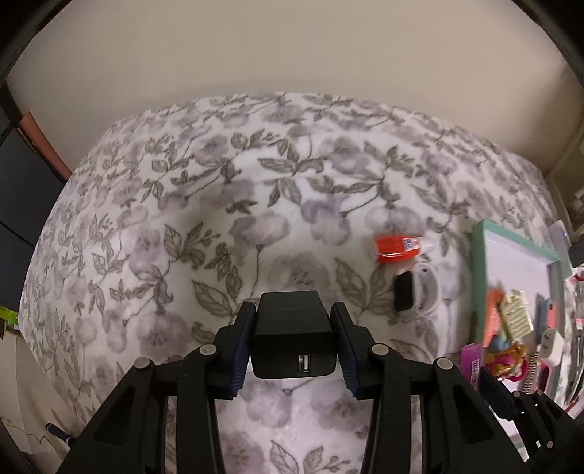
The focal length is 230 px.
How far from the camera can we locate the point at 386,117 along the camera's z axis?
32.2cm

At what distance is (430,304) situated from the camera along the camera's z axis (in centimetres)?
18.6

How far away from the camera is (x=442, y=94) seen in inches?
11.26

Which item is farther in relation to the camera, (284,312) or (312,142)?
(312,142)

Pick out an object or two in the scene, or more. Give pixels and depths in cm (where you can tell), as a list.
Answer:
- beige wall [292, 55]
- black USB charger [293, 330]: 9.6 cm
- floral bedspread [218, 225]: 25.4 cm

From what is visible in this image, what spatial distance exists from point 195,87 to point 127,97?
263mm

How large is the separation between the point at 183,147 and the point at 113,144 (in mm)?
292

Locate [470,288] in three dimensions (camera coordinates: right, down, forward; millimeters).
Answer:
(209, 45, 198)

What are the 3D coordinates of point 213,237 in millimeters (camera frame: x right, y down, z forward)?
(-90, -15, 248)

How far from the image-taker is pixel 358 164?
276 millimetres

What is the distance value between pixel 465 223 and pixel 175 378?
1.084 ft

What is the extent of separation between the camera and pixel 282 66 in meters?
0.336

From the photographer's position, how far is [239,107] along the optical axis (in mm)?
369

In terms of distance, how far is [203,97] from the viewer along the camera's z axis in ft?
1.371

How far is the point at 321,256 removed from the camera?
22.9cm

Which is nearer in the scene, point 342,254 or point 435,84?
point 342,254

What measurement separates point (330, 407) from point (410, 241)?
180 mm

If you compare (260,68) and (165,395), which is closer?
(165,395)
